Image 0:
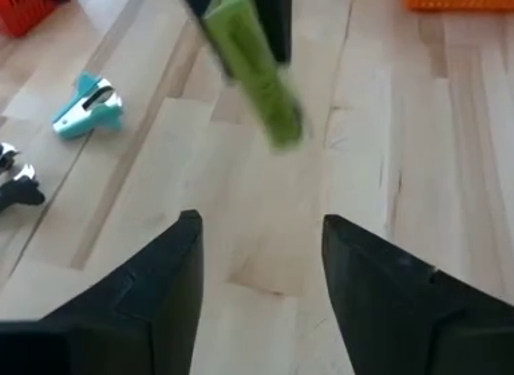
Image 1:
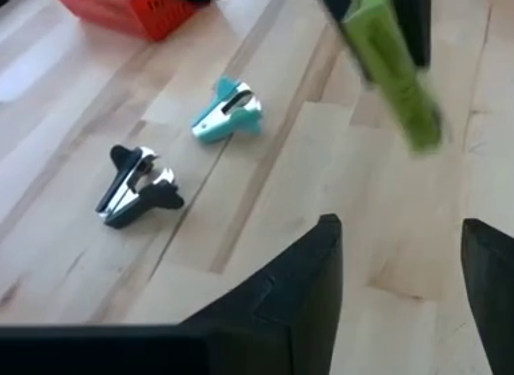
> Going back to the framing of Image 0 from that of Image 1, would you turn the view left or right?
right
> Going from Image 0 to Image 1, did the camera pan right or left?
left
